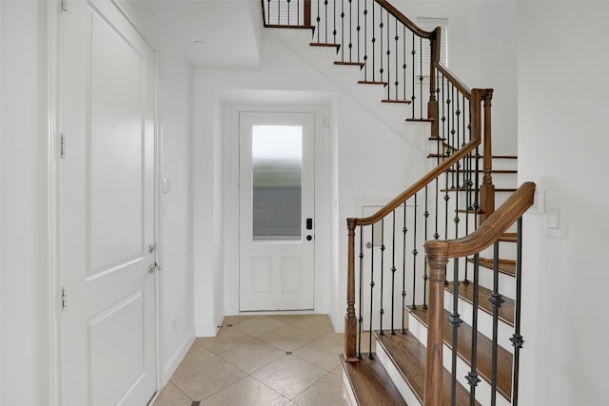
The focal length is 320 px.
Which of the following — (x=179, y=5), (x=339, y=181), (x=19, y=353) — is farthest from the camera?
(x=339, y=181)

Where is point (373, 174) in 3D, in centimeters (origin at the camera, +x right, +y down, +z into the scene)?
(70, -29, 322)

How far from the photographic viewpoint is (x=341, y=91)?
3154 mm

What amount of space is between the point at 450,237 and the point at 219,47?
8.86 ft

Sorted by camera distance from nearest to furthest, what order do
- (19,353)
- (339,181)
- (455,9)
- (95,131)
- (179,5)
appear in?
(19,353) < (95,131) < (179,5) < (339,181) < (455,9)

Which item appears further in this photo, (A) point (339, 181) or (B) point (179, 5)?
(A) point (339, 181)

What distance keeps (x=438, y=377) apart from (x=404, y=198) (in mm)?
1230

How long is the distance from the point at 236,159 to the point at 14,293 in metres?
2.69

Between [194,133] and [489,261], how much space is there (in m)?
2.68

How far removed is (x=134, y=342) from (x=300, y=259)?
6.75ft

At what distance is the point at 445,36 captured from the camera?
13.3 feet

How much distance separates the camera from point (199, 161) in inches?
120

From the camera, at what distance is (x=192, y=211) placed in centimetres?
305

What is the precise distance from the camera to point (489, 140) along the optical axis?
2363mm

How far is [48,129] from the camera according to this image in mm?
1167

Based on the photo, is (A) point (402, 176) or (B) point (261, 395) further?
(A) point (402, 176)

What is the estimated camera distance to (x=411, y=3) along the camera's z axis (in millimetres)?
3957

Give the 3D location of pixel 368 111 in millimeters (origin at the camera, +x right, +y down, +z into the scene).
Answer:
(644, -917, 3182)

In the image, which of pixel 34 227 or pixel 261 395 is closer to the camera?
pixel 34 227

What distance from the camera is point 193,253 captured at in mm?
3039

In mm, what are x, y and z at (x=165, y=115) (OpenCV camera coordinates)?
(-1040, -653, 2365)

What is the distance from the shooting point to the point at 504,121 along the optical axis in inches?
158

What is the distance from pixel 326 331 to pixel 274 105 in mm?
2491
